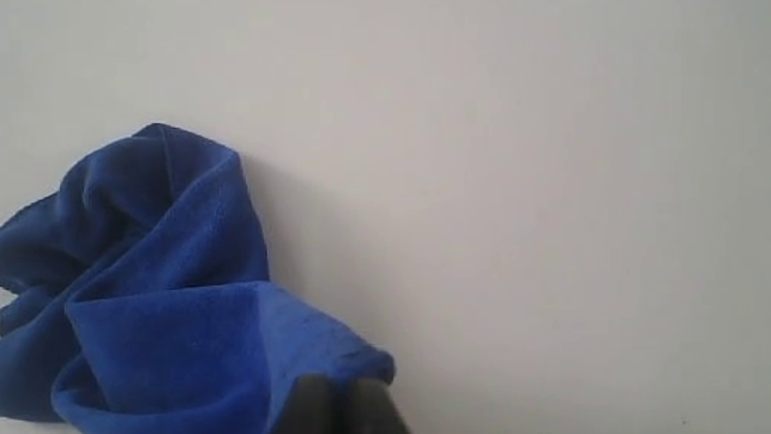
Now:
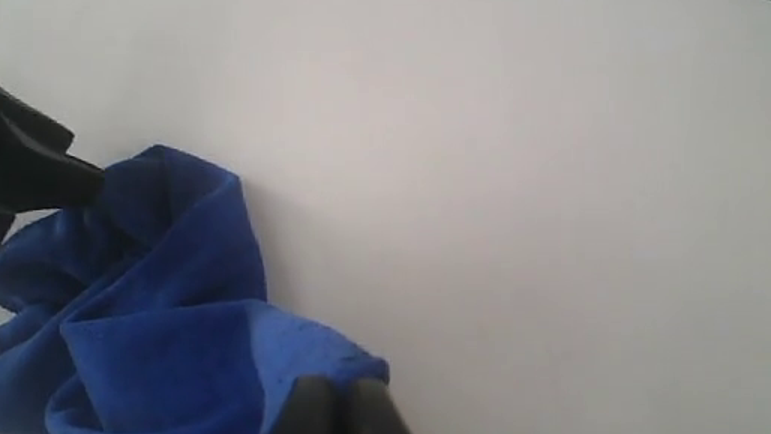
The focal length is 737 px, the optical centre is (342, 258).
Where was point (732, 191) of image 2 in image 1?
[738, 157]
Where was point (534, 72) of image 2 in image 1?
[536, 40]
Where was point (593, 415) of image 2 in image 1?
[598, 385]
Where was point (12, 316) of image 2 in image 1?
[15, 297]
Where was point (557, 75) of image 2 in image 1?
[559, 42]
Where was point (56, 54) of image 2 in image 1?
[49, 31]
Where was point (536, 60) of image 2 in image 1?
[537, 27]
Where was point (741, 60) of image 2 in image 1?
[746, 23]
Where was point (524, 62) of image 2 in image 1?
[525, 29]
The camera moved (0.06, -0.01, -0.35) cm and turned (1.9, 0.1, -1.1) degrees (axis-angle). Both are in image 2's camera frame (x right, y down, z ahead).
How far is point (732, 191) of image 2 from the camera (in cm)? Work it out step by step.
In image 1: (738, 157)
Lens distortion: small
With the camera's turn undone = (738, 157) rotated by (-1.9, -0.1, 1.1) degrees = (736, 189)
Parallax in x = 736 - 732 = 4 px, too small to triangulate
Depth ≈ 51.1 cm
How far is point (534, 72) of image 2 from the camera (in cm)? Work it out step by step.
In image 1: (536, 40)
Lens distortion: small
With the camera's turn undone = (536, 40) rotated by (-1.9, -0.1, 1.1) degrees = (537, 70)
Parallax in x = 537 - 534 = 3 px, too small to triangulate
Depth ≈ 52.4 cm
